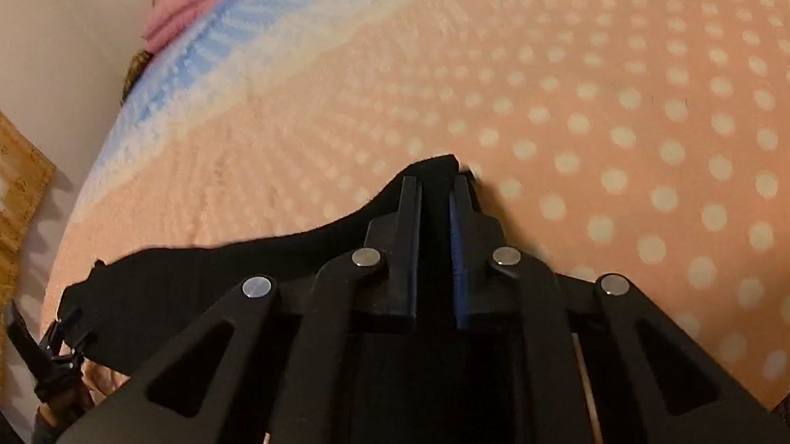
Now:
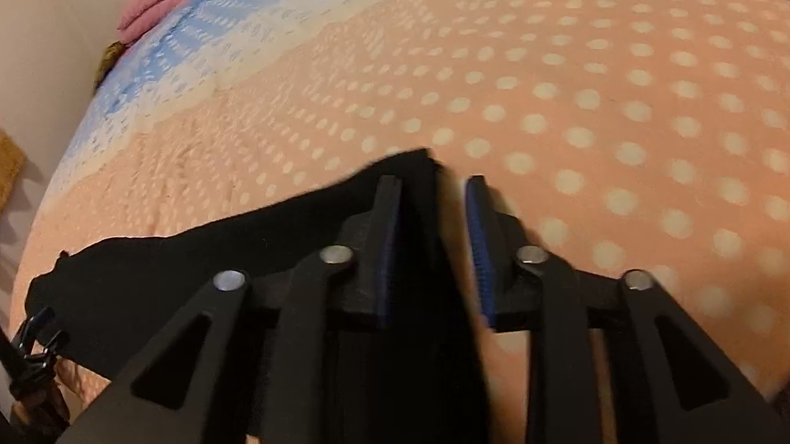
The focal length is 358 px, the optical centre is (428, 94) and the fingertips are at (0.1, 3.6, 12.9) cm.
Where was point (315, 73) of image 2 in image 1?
[351, 76]
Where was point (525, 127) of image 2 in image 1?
[569, 127]
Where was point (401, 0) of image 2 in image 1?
[434, 0]
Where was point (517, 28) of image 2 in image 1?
[554, 27]
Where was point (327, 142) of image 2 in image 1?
[370, 146]
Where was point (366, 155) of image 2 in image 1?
[410, 158]
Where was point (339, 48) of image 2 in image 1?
[374, 50]
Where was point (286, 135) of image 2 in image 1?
[326, 140]
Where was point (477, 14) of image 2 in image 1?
[512, 14]
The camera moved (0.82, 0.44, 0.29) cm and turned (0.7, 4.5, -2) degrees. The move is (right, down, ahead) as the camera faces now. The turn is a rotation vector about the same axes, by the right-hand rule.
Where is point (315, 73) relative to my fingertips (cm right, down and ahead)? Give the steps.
In image 1: (351, 76)
Lens distortion: small
Without the rotation = (351, 76) rotated by (-0.7, -4.5, 2) degrees = (322, 77)
Disparity in x = 322 - 315 = 7 px, too small to triangulate
Depth ≈ 32.7 cm
Right of the camera ≈ -10.8 cm
Down from the camera ≈ -2.1 cm
Offset = (right, down, depth) - fingertips = (-10.8, -2.1, 32.7) - (0.1, 3.6, 12.9) = (-10.9, -5.7, 19.8) cm
Between the fingers? no
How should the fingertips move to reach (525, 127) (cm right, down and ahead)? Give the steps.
In image 1: (569, 127)
Lens distortion: too large to triangulate
Depth ≈ 16.0 cm
Right of the camera ≈ 4.5 cm
Down from the camera ≈ 1.5 cm
Offset = (right, down, depth) - fingertips = (4.5, 1.5, 16.0) - (0.1, 3.6, 12.9) = (4.4, -2.1, 3.1) cm
Between the fingers? no
